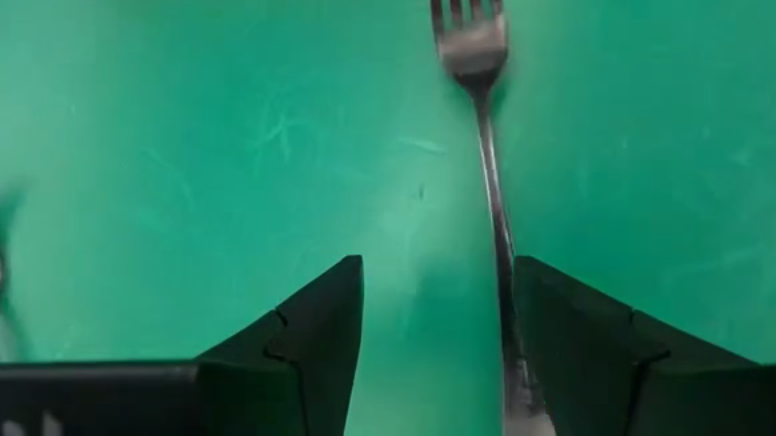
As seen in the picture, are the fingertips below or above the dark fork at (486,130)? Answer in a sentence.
In the picture, the fingertips are below the dark fork at (486,130).

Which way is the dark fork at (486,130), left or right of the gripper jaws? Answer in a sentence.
To grasp the dark fork at (486,130), the jaws have to slide right.

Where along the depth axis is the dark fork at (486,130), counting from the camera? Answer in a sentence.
The z-distance from the camera to the dark fork at (486,130) is 158 millimeters.

